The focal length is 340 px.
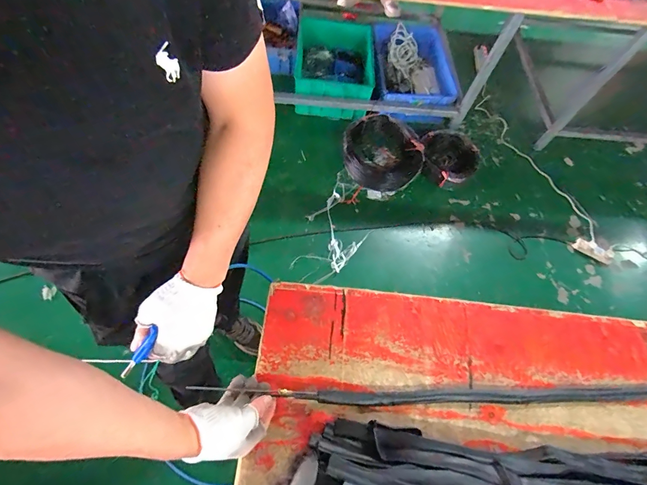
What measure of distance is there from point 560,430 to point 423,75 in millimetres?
1910

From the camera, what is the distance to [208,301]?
1.647 ft

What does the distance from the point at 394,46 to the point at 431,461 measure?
2.181 metres

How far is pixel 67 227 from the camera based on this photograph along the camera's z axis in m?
0.339

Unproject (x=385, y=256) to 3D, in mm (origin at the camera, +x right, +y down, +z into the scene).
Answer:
(287, 64, 1552)

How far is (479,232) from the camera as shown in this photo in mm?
1631

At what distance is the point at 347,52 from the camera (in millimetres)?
2077

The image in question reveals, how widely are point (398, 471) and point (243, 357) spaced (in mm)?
860

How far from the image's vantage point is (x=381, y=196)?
5.530ft

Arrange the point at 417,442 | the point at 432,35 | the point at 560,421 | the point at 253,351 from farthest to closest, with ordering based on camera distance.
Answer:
the point at 432,35
the point at 253,351
the point at 560,421
the point at 417,442

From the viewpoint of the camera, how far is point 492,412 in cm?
58.1

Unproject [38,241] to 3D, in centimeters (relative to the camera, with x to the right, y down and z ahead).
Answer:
(-27.1, -0.1, 31.9)

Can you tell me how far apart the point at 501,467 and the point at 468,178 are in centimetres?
148.9

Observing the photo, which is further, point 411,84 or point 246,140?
point 411,84

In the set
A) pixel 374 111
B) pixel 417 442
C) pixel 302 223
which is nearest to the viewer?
pixel 417 442

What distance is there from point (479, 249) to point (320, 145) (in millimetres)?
939

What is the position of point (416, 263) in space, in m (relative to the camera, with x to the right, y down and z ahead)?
(0.429, 0.097, 1.543)

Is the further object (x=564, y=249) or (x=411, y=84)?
(x=411, y=84)

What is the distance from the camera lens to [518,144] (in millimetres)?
2060

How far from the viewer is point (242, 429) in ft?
1.544

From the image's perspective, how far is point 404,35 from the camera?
2.020 metres

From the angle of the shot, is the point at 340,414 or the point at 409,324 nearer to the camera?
the point at 340,414

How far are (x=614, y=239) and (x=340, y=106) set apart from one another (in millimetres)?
1526
